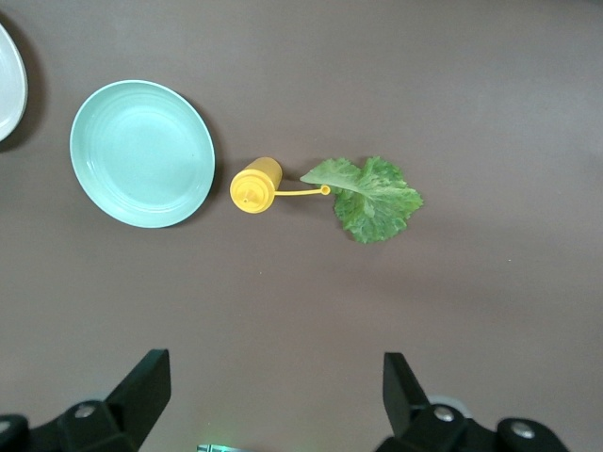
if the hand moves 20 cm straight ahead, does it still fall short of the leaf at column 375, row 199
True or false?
true
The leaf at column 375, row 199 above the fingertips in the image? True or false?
true
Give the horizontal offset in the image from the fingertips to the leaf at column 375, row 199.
114 mm to the right
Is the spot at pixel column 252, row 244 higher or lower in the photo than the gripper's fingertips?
higher
